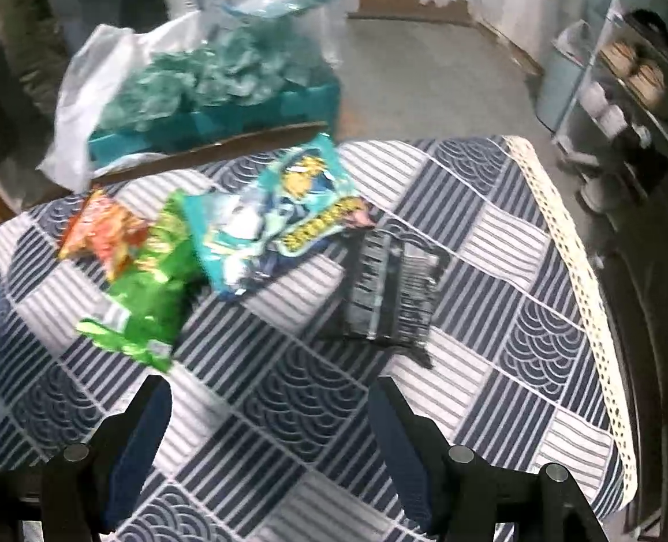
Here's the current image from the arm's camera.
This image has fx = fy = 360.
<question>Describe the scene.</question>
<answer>Several shiny packets in orange, green, teal and black lie on a table covered with a navy and white patterned cloth. Two dark gripper fingers reach in from the bottom edge. Behind the table are a teal container with plastic bags, a bin and a rack of shoes.</answer>
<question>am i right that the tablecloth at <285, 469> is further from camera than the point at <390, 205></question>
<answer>nope</answer>
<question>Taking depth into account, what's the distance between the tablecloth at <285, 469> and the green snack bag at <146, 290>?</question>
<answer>0.162 meters</answer>
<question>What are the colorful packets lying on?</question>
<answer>A patterned tablecloth</answer>
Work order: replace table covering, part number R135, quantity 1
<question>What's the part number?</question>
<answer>The part number is R135.</answer>
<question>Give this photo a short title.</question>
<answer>Snack Packets on a Patterned Tablecloth</answer>
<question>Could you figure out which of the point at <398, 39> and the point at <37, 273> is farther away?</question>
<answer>the point at <398, 39></answer>
